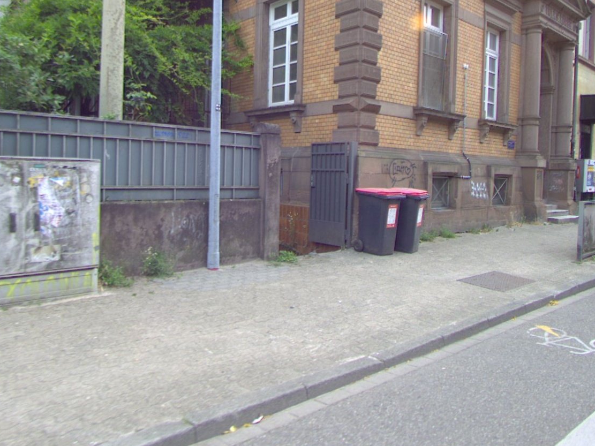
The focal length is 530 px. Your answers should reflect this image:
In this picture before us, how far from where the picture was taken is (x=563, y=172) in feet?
56.2

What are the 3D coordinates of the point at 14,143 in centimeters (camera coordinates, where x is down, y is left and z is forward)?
(-78, 293, 513)

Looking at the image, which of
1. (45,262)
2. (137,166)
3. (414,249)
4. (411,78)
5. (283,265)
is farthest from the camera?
(411,78)

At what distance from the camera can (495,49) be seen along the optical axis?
1420 centimetres

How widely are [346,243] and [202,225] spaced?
3.29 m

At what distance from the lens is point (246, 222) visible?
7.60 metres

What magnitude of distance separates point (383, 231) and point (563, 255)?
143 inches

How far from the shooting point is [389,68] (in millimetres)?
10388

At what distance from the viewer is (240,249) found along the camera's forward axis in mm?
7548

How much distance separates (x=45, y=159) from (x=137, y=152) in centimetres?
148

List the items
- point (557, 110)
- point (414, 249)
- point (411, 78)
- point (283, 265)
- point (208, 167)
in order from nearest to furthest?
point (208, 167), point (283, 265), point (414, 249), point (411, 78), point (557, 110)

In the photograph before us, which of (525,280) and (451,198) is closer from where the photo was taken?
(525,280)

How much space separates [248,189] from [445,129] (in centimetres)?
620

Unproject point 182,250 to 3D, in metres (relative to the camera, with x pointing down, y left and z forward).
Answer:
(0.34, 1.47, 6.74)

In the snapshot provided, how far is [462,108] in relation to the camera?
1290cm

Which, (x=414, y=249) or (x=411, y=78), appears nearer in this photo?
(x=414, y=249)

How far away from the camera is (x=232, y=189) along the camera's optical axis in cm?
741

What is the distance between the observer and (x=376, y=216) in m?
9.14

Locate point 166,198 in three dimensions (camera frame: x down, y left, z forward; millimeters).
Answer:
(-284, 1647, 6520)

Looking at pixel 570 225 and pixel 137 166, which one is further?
pixel 570 225

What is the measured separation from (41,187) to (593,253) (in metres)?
9.73

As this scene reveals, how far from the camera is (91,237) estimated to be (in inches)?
209

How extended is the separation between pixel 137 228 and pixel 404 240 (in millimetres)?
5094
